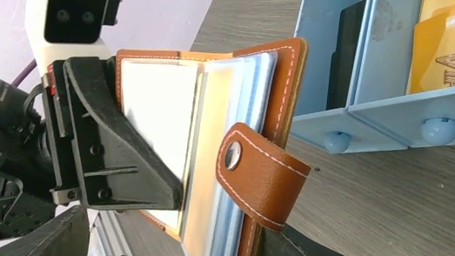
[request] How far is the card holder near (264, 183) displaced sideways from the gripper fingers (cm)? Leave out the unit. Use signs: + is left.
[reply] -2.9
